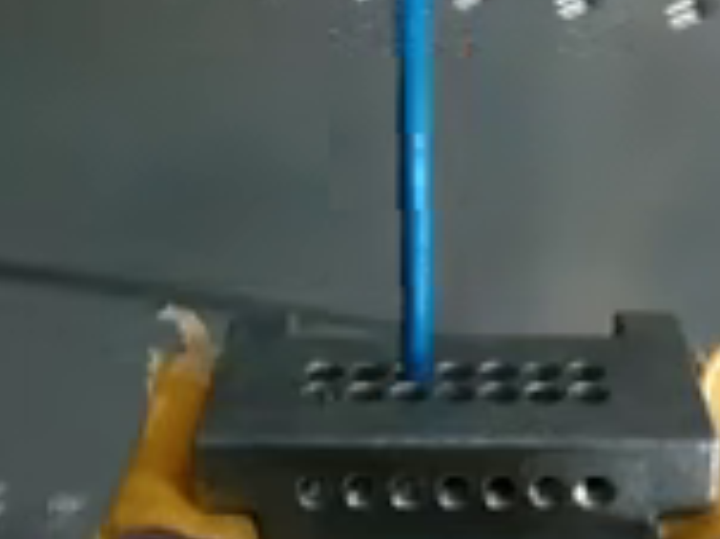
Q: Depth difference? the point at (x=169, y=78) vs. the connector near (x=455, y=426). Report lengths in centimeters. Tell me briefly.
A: Roughly 17.5 cm.
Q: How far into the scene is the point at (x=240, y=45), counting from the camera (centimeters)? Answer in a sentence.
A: I'd say 28.1 cm.
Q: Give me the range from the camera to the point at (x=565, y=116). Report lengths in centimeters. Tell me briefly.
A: Roughly 26.4 cm from the viewpoint.
